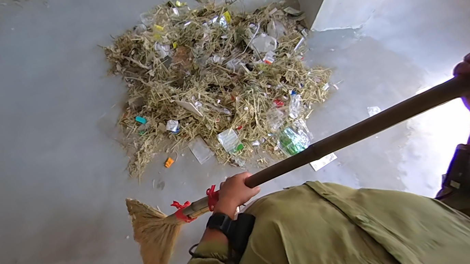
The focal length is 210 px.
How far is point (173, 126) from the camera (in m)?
1.330
